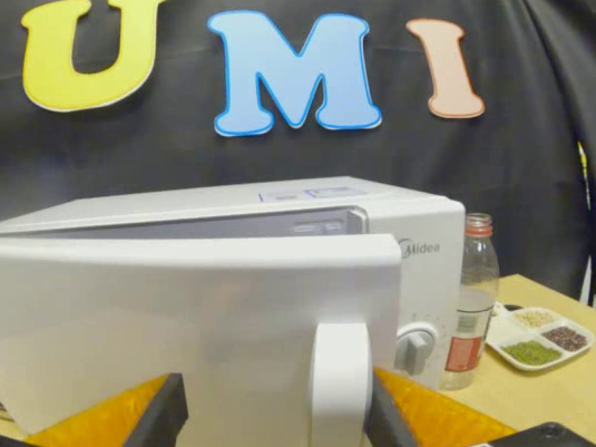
Of the two, pixel (x=159, y=12) and pixel (x=139, y=308), which is closest to the camera? Answer: pixel (x=139, y=308)
Locate the bottle with one point. Answer: (x=471, y=300)
Any door handle in view? (yes/no) Answer: yes
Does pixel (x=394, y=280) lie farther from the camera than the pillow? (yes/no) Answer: I don't see a pillow.
Give the pixel coordinates of the divided dish. Answer: (x=538, y=339)
